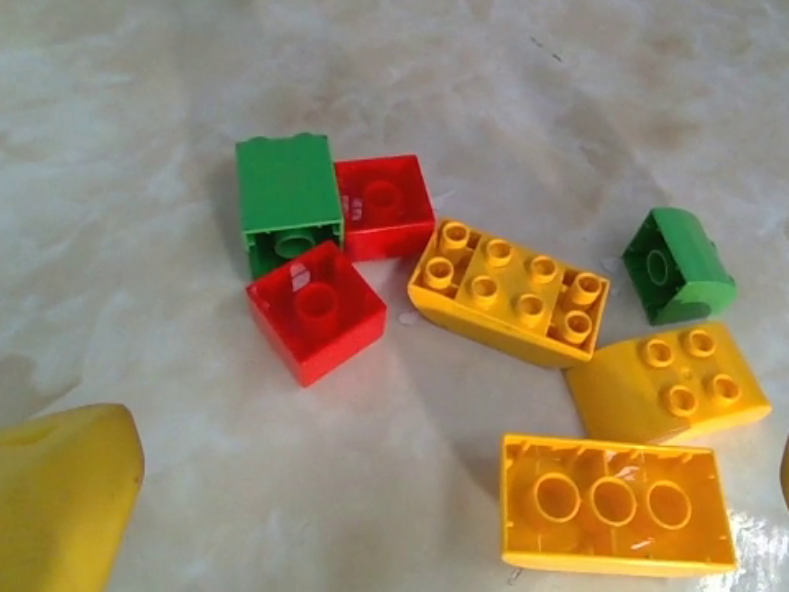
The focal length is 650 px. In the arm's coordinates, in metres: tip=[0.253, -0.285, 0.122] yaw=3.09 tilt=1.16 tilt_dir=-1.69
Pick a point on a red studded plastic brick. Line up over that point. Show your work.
Red studded plastic brick: at (319, 313)
Spot straight below the gripper: (396, 583)
Gap right in the image ≈ -0.030 m
Gap up in the image ≈ 0.069 m
Image right, in the arm's axes = (cos(yaw), sin(yaw)) = (cos(3.09), sin(3.09)) = (-0.999, 0.052)
Image up, in the arm's axes = (-sin(yaw), cos(yaw)) = (-0.052, -0.999)
Move = gap right × image right + gap up × image up = -0.030 × (-0.999, 0.052) + 0.069 × (-0.052, -0.999) = (0.026, -0.070) m
New position = tip + move = (0.253, -0.285) + (0.026, -0.070) = (0.279, -0.355) m
Distance to move = √(0.026² + (-0.070)²) = 0.075 m
Lined up already (within 0.02 m)? 0.075 ≥ 0.02, so no
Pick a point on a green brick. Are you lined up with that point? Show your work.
Green brick: at (286, 176)
Spot straight below the gripper: (396, 583)
Gap right in the image ≈ -0.047 m
Gap up in the image ≈ 0.111 m
Image right, in the arm's axes = (cos(yaw), sin(yaw)) = (cos(3.09), sin(3.09)) = (-0.999, 0.052)
Image up, in the arm's axes = (-sin(yaw), cos(yaw)) = (-0.052, -0.999)
Move = gap right × image right + gap up × image up = -0.047 × (-0.999, 0.052) + 0.111 × (-0.052, -0.999) = (0.041, -0.113) m
New position = tip + move = (0.253, -0.285) + (0.041, -0.113) = (0.294, -0.398) m
Distance to move = √(0.041² + (-0.113)²) = 0.120 m
Lined up (within 0.02 m)? 0.120 ≥ 0.02, so no
